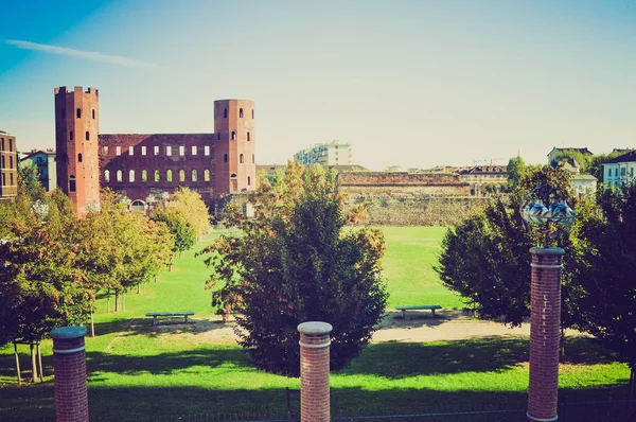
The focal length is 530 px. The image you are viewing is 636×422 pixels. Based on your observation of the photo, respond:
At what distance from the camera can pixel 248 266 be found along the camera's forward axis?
11672 millimetres

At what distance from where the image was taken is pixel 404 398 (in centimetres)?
1185

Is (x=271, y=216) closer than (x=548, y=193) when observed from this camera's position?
No

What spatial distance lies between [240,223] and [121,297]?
40.0 ft

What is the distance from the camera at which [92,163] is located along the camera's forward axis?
187 ft

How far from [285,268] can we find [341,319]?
60.8 inches

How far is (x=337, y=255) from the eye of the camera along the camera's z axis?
35.8 feet

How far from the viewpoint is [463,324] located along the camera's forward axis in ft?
62.1

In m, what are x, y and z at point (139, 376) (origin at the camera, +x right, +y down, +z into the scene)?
(-4.59, 4.26, 13.55)

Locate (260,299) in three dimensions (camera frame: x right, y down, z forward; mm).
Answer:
(-1202, 1841, 10969)

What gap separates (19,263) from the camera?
1418 cm

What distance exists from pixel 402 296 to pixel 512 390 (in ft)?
36.9

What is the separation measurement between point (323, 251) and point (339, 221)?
0.85 metres

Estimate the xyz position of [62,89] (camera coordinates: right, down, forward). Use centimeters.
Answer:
(-2662, -1262, 5484)

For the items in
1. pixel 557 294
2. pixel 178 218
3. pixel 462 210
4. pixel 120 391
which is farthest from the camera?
pixel 462 210

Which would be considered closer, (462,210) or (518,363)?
(518,363)

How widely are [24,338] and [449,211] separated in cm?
5281

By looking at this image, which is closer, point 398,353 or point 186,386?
point 186,386

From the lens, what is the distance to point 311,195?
11.3 m

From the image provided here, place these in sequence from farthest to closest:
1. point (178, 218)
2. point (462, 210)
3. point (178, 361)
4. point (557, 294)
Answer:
point (462, 210)
point (178, 218)
point (178, 361)
point (557, 294)

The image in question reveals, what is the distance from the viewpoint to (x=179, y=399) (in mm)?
11938

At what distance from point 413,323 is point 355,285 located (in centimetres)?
922

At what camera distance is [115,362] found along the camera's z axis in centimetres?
1491
